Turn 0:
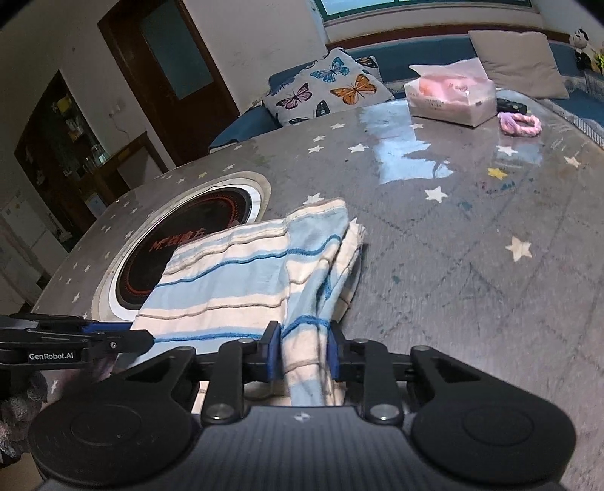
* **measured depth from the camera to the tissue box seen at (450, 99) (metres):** 0.29
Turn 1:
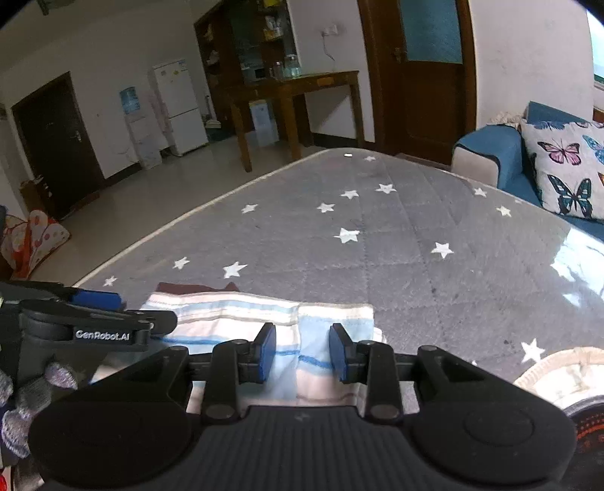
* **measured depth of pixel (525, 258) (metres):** 0.22
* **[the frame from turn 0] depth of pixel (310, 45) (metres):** 1.50
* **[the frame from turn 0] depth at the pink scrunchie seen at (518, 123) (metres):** 0.25
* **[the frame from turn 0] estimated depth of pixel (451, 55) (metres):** 1.16
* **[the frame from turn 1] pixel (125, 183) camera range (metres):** 3.28
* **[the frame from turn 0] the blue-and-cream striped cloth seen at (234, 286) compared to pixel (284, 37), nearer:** blue-and-cream striped cloth seen at (234, 286)
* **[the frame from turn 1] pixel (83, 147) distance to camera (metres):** 2.92
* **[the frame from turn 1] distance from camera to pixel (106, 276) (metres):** 0.32
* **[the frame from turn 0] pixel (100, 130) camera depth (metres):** 2.14
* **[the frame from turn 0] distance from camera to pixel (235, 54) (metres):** 1.58
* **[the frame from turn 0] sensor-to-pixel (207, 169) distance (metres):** 0.54
